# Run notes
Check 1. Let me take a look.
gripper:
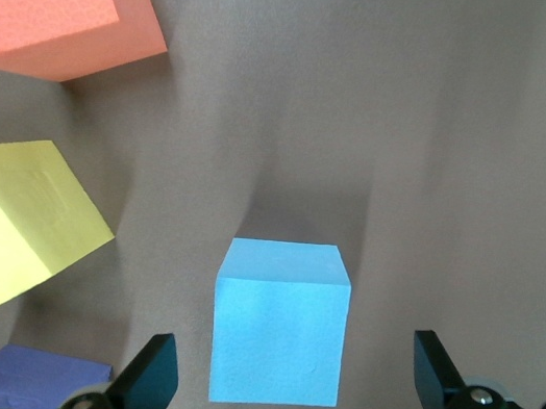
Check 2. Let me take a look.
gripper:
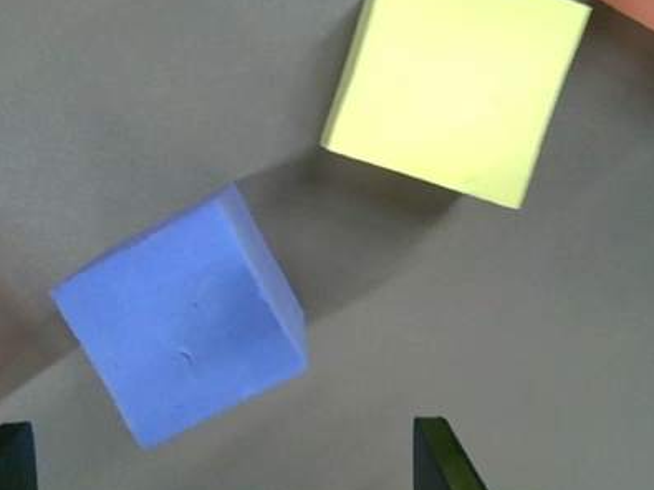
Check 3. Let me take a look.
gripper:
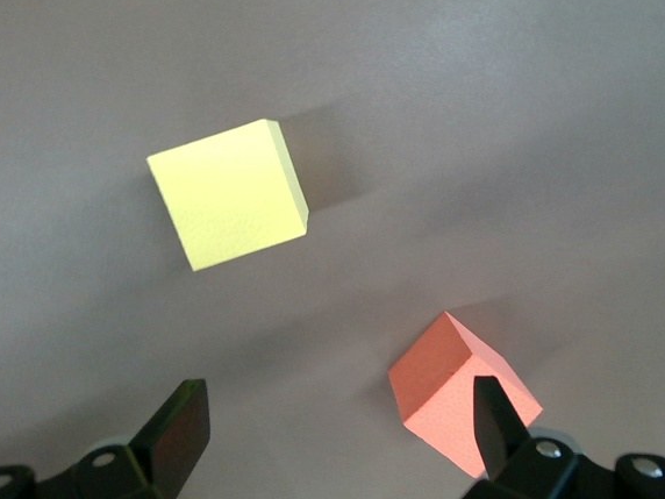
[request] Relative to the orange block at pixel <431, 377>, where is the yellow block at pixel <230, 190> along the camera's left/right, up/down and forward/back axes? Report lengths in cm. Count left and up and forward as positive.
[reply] (+10.5, +10.9, -4.9)
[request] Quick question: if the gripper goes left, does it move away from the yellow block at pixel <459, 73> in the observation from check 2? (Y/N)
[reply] Y
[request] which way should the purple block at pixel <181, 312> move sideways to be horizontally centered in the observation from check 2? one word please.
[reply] right
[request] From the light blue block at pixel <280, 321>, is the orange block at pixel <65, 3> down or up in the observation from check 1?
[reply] up
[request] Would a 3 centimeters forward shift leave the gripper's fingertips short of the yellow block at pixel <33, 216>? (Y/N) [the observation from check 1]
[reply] N
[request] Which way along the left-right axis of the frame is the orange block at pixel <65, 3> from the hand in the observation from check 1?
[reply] left
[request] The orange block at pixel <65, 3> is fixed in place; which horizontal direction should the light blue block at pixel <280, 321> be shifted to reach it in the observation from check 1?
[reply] left
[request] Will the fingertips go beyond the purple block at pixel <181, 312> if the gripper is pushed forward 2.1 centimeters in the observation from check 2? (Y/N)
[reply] N
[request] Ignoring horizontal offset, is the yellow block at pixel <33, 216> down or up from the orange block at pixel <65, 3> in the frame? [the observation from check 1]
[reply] down
